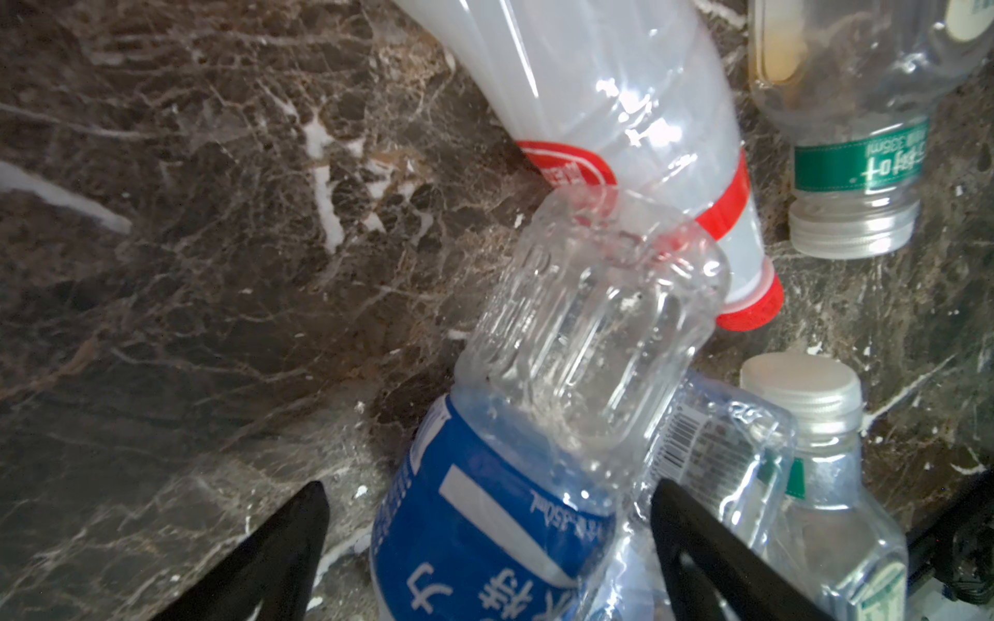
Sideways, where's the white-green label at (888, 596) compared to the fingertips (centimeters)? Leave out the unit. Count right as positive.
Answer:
+16.3
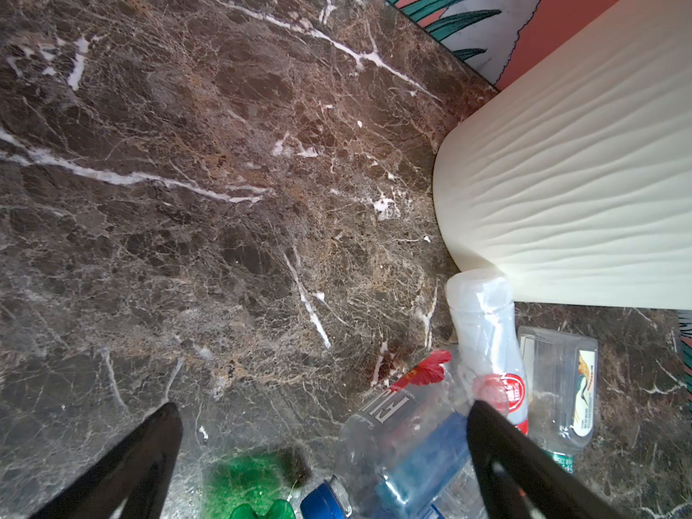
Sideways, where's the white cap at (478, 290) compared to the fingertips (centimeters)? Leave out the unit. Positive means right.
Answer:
+14.0
